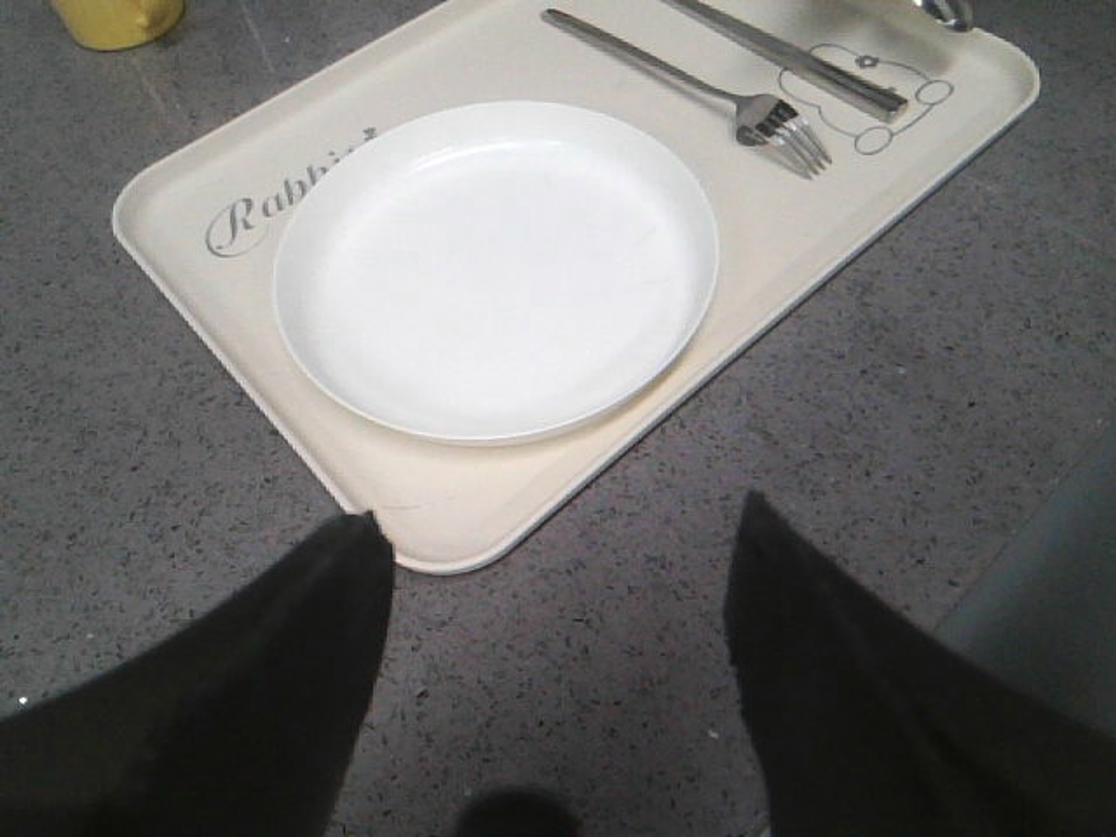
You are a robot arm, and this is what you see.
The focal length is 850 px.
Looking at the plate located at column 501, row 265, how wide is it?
18.0 centimetres
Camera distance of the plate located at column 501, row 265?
37.0 centimetres
